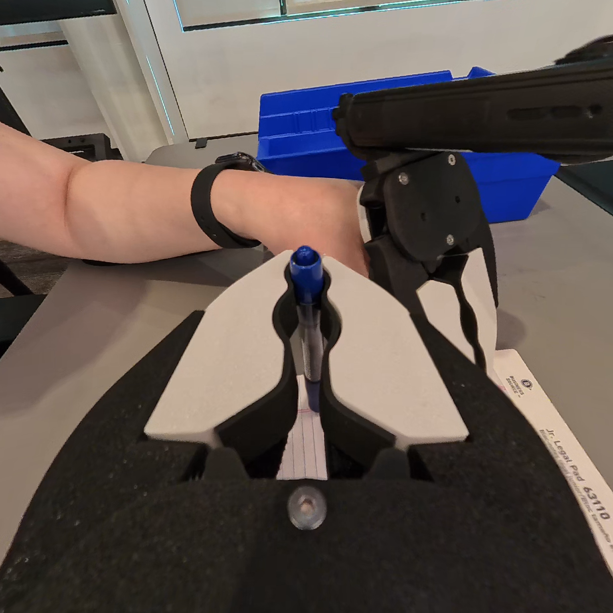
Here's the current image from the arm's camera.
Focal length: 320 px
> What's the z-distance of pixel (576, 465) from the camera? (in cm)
~17.7 cm
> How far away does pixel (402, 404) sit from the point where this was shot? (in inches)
~2.8 in
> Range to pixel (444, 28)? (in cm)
~217.1 cm
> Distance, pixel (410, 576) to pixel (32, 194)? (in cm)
~35.3 cm
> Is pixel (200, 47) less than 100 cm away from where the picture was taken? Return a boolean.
False
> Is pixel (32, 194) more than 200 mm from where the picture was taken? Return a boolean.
True
